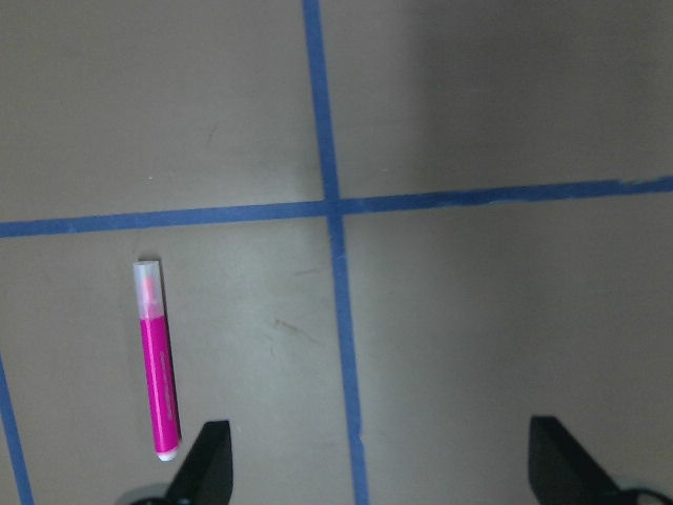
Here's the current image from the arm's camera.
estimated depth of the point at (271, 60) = 29.1 centimeters.
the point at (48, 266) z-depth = 31.9 centimeters.
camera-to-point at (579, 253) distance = 30.6 centimeters.
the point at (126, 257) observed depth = 31.6 centimeters.
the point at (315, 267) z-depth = 31.3 centimeters.
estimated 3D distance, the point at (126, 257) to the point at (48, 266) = 5.3 centimeters.
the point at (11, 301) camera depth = 32.4 centimeters.
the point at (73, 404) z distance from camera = 33.6 centimeters.
